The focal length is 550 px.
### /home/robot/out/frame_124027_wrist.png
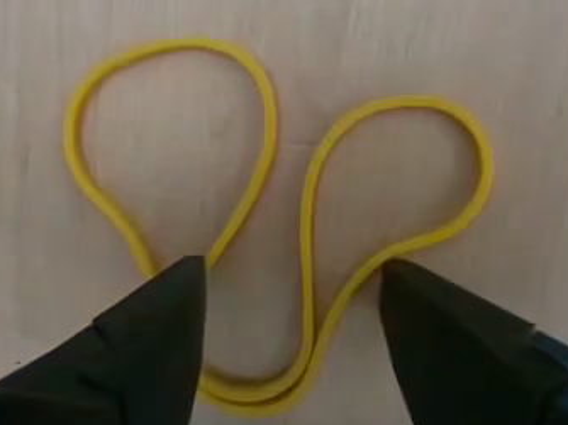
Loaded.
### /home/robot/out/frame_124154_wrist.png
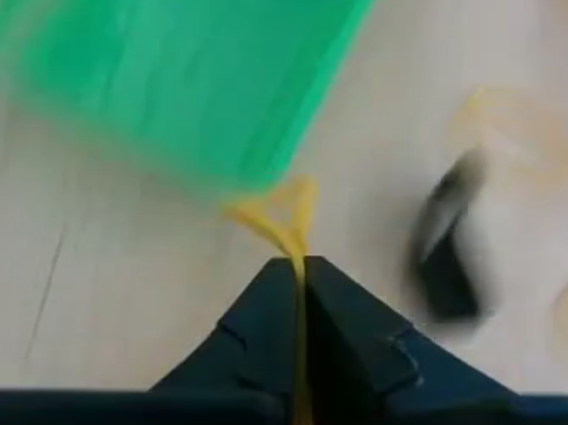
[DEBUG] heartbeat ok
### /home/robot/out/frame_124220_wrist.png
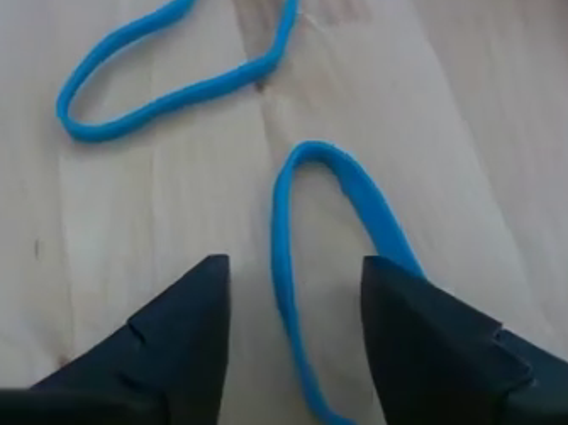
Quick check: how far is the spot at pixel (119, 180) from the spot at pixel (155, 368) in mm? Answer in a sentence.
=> The spot at pixel (119, 180) and the spot at pixel (155, 368) are 63 millimetres apart.
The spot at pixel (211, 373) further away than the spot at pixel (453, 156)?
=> No
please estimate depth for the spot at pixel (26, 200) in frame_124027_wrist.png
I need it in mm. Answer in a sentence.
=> From the lens, the spot at pixel (26, 200) in frame_124027_wrist.png is about 101 millimetres away.
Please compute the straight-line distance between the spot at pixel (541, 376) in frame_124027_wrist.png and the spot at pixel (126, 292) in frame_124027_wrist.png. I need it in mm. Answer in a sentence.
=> The distance separating the spot at pixel (541, 376) in frame_124027_wrist.png and the spot at pixel (126, 292) in frame_124027_wrist.png is roughly 71 millimetres.
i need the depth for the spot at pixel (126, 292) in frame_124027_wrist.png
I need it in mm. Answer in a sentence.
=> The spot at pixel (126, 292) in frame_124027_wrist.png sits 103 millimetres from the camera.
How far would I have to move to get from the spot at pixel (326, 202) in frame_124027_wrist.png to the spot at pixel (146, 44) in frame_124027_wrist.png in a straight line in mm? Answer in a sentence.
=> The real-world distance between the spot at pixel (326, 202) in frame_124027_wrist.png and the spot at pixel (146, 44) in frame_124027_wrist.png is approximately 42 millimetres.
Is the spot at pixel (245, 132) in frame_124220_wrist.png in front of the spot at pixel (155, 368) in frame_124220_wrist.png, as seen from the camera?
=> No
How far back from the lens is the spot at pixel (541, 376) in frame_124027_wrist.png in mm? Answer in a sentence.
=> The estimated depth of the spot at pixel (541, 376) in frame_124027_wrist.png from the camera is 65 millimetres.
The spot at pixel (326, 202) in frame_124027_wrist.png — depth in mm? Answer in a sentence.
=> The spot at pixel (326, 202) in frame_124027_wrist.png appears at a camera distance of 97 millimetres.
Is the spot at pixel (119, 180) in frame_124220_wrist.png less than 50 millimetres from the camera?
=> No
